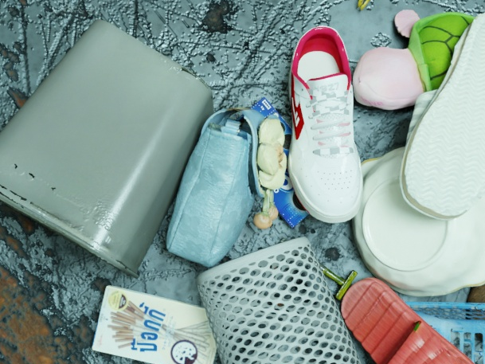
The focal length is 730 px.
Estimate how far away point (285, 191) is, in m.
0.908
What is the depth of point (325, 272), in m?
0.916
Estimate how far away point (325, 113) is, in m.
0.810
